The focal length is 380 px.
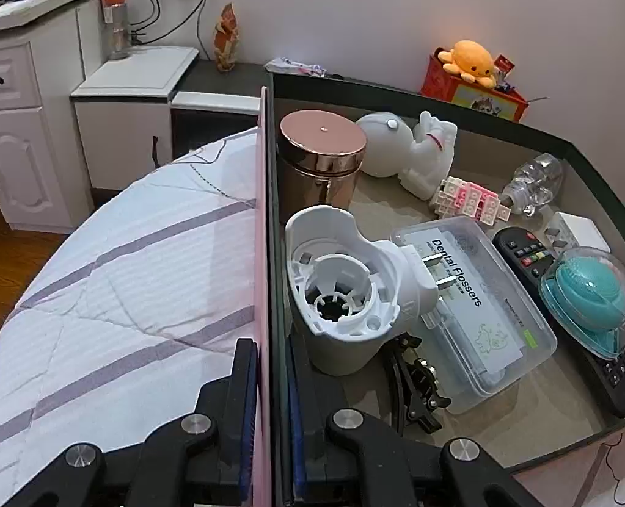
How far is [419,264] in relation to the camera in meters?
0.142

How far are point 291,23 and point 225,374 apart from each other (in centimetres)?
123.5

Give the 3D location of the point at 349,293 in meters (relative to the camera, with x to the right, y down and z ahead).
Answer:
(0.013, 0.014, 0.128)

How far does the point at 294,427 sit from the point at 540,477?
0.488 feet

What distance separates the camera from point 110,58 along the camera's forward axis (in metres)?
0.976

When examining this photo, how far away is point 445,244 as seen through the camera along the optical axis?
17.3cm

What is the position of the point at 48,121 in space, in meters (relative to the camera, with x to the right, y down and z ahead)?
(-0.662, -0.344, 0.743)

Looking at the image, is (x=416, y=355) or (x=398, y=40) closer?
(x=416, y=355)

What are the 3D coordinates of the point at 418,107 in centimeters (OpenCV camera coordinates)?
(7.8, -10.3, 24.8)

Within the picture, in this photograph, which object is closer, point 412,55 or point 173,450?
point 173,450

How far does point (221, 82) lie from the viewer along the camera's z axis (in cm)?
101.7

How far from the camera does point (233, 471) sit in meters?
0.066

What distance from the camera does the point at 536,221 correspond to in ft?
0.893

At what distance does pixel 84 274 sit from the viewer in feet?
0.530

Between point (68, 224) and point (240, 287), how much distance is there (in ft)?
3.575

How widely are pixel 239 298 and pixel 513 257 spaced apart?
0.549ft

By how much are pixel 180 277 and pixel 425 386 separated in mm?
123

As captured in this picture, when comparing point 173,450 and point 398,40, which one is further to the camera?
point 398,40

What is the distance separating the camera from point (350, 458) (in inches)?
2.80

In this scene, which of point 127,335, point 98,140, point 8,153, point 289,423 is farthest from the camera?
point 98,140

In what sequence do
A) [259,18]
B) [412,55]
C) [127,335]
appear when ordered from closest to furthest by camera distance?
1. [127,335]
2. [259,18]
3. [412,55]

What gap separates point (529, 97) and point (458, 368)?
5.142 ft

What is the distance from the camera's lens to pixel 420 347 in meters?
0.155
